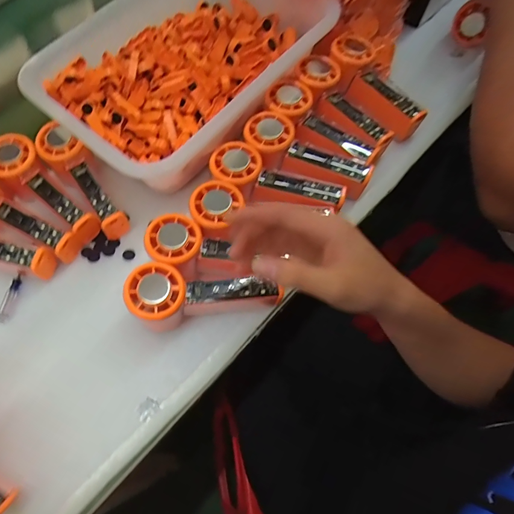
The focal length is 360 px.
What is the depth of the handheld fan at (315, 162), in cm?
41.3
